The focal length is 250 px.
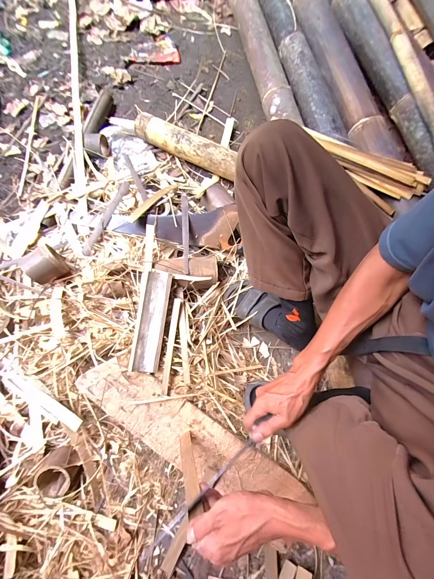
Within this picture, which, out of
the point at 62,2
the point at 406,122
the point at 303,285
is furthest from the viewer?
the point at 62,2

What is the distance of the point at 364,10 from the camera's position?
717 millimetres

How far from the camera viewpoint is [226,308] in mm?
627

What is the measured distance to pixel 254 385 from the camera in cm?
58.3

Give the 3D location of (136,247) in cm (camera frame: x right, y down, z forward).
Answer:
(-21.9, -11.4, 67.1)

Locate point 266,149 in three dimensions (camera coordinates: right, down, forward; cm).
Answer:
(6.6, -18.8, 33.0)

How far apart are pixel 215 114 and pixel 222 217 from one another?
0.440 meters

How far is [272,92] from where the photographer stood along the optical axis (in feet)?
2.289

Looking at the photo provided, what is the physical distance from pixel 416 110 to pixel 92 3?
127.3 centimetres

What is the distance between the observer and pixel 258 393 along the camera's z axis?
427 millimetres

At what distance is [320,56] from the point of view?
0.693 meters

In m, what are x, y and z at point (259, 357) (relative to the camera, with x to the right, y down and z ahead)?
(0.111, 0.177, 0.637)

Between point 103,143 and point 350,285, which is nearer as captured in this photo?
point 350,285

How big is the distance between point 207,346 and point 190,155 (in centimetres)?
56.0

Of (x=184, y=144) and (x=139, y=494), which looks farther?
(x=184, y=144)

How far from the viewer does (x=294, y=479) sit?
0.522m

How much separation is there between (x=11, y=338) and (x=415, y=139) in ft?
3.736

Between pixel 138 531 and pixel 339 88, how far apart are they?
1187 mm

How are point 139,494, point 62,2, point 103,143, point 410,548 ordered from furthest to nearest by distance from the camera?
point 62,2
point 103,143
point 139,494
point 410,548

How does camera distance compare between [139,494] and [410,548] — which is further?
[139,494]

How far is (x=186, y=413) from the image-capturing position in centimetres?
54.4

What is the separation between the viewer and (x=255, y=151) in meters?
0.336

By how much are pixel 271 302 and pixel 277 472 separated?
37.2 centimetres
